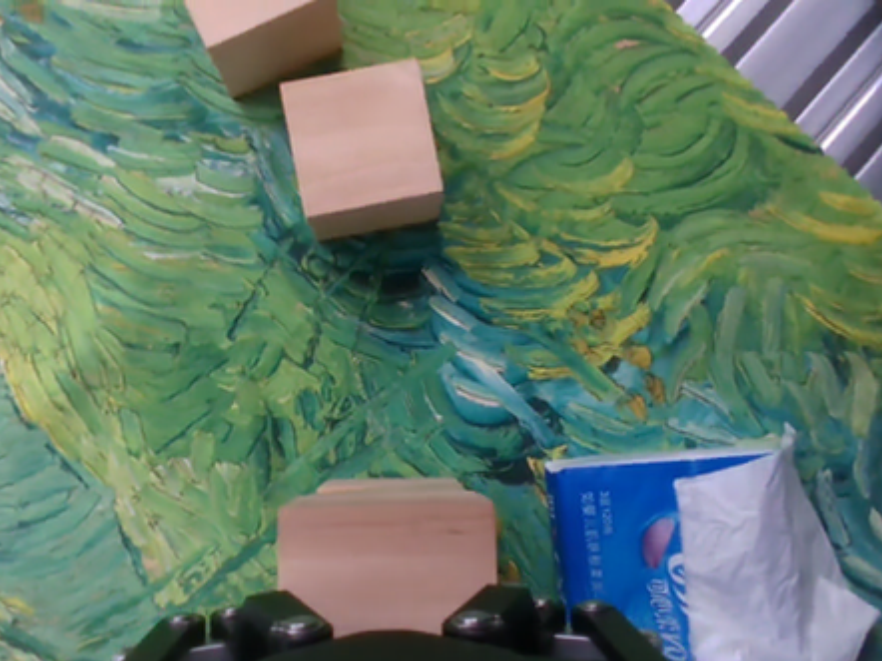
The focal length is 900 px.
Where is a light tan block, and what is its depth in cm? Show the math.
Position in the image: (360, 126)
Endpoints: (349, 72), (378, 228)
Span in pixels = √((378 − 349)² + (228 − 72)²) = 159 px
True span ≈ 6.7 cm
Distance from the camera = focal length × true span / span in pixels = 900 × 6.7 / 159 = 37.9 cm
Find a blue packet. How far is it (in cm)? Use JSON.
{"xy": [611, 492], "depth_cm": 38.2}
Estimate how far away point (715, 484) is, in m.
0.380
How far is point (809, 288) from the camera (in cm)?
43.6
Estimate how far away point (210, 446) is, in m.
0.426
